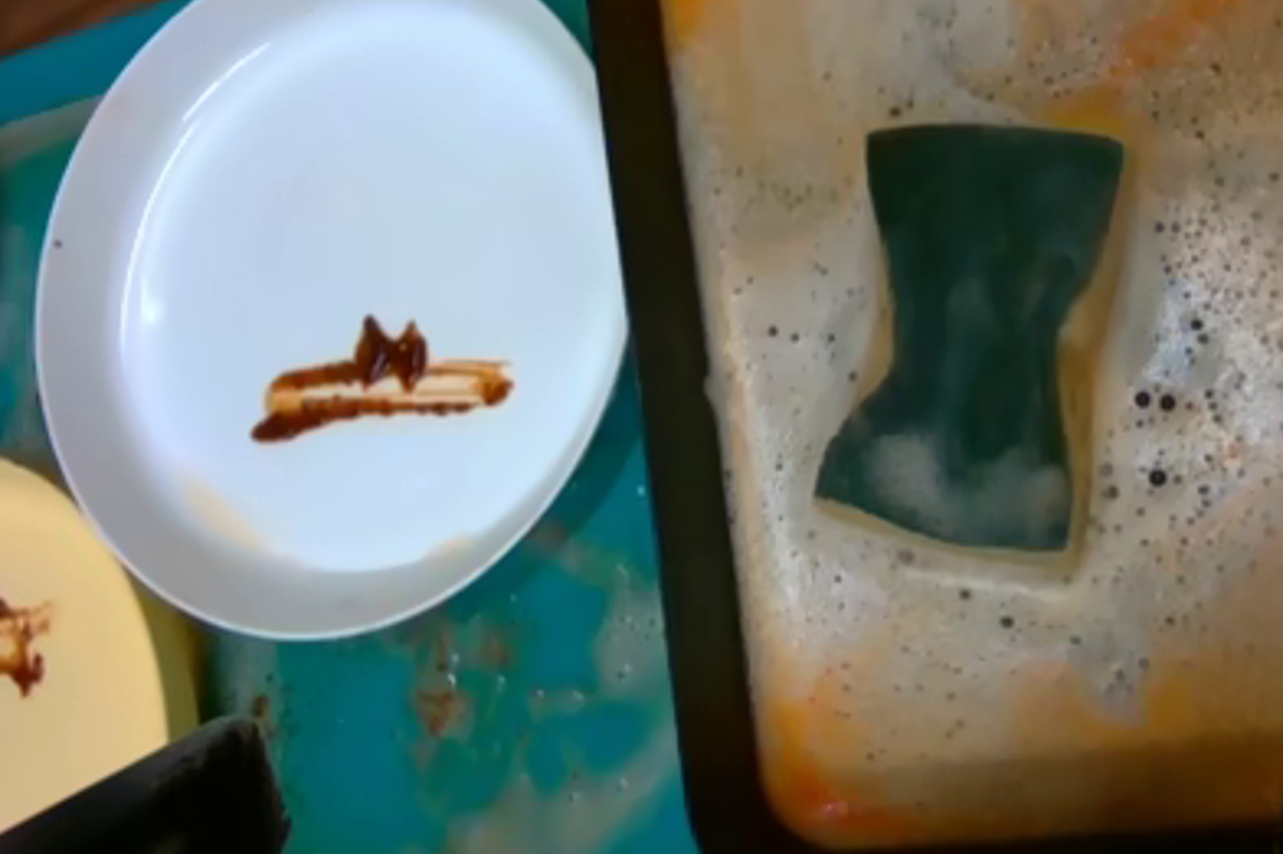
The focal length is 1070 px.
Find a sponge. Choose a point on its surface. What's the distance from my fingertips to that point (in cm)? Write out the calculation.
Where the fingertips would meet: pixel (770, 781), depth ≈ 9.5 cm
Sponge: pixel (970, 335), depth ≈ 21.9 cm
Ahead = object depth - fingertip depth = 21.9 - 9.5 = 12.4 cm
Right of the fingertips ≈ 4.1 cm
Down from the fingertips ≈ -4.6 cm
Distance = √(ahead² + right² + down²) = √(12.4² + 4.1² + (-4.6)²) = 13.8 cm
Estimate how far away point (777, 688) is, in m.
0.245
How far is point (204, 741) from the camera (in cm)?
8.6
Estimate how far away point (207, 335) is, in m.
0.309
